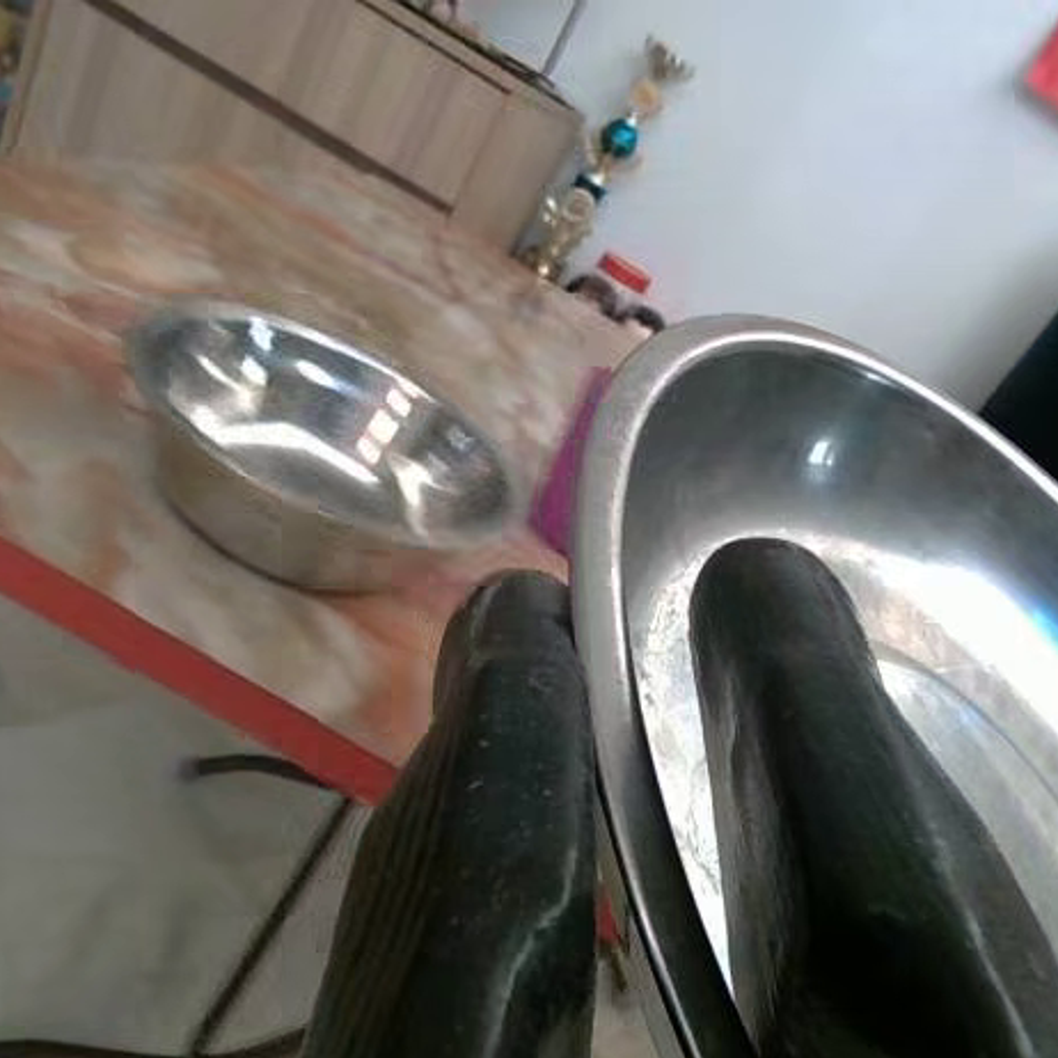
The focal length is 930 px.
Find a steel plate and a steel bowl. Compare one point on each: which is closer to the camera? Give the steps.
Steel plate: pixel (985, 690), depth ≈ 19.2 cm
Steel bowl: pixel (314, 438), depth ≈ 37.8 cm
Comparison: 19.2 < 37.8
Closer: steel plate
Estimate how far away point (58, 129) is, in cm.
114.1
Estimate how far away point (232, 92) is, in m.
1.11
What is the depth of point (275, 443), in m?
0.37
